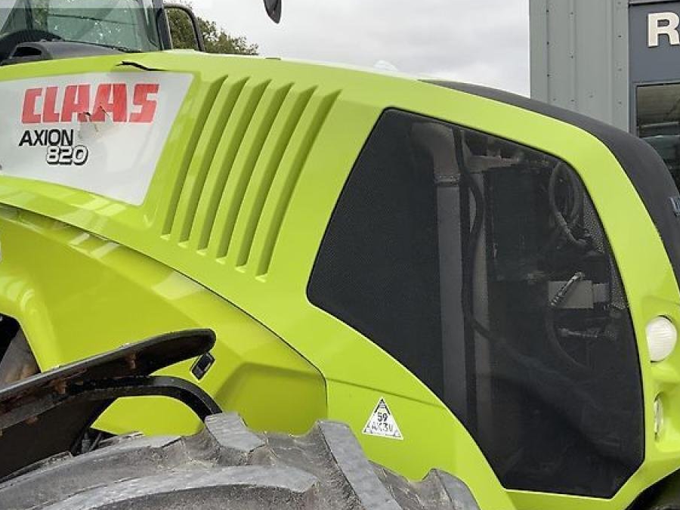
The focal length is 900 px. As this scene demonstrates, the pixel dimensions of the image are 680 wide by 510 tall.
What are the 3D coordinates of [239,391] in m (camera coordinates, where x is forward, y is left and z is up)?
(2.19, 0.25, -0.33)

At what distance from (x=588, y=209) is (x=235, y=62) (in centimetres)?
99

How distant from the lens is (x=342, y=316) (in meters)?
2.11

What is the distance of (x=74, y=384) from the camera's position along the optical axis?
72.6 inches

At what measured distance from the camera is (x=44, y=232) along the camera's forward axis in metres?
2.49

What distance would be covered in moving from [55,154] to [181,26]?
2.23 m

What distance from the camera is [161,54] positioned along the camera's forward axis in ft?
8.24

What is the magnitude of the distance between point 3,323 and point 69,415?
38.3 inches

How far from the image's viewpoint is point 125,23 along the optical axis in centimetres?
355

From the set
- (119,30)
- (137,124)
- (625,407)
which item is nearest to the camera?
(625,407)

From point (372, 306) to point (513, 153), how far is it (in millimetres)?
478

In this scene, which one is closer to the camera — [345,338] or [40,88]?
[345,338]

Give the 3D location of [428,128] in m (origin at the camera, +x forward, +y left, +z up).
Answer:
(2.07, -0.20, 0.29)

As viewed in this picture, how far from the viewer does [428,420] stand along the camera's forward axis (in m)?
2.05

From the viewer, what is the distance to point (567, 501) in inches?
81.1

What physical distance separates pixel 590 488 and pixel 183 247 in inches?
44.4

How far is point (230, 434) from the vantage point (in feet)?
5.28

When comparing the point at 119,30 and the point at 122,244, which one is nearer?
the point at 122,244

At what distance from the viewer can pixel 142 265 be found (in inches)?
90.0

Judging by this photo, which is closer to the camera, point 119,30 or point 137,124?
point 137,124

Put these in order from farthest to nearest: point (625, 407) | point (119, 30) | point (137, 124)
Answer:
point (119, 30) → point (137, 124) → point (625, 407)

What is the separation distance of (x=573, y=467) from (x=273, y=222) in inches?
35.9

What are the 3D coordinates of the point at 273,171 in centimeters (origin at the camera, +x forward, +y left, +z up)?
(220, 16, 20)
